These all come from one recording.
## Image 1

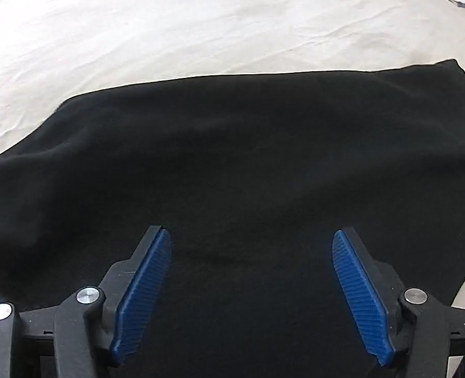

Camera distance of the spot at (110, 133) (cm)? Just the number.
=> 18
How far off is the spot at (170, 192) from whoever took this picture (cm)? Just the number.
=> 19
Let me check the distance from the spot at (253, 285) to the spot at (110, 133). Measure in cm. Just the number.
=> 12
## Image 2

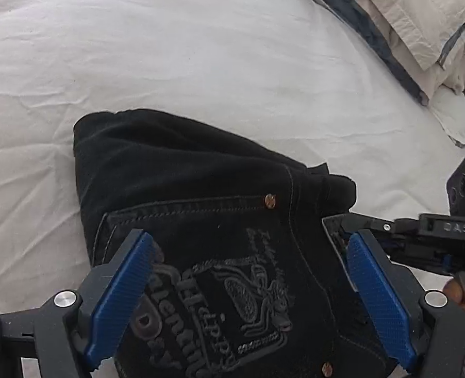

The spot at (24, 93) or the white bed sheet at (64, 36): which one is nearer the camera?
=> spot at (24, 93)
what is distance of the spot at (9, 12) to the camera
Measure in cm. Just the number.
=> 23
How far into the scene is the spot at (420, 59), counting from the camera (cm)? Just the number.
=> 82
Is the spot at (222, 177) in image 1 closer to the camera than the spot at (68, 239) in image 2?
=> No.
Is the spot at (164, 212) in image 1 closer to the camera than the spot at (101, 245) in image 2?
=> No.
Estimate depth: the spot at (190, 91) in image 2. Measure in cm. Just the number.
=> 31
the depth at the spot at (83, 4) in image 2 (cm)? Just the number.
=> 29
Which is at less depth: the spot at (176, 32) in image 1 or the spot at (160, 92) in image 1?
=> spot at (160, 92) in image 1
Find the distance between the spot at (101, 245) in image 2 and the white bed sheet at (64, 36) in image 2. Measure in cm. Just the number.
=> 22
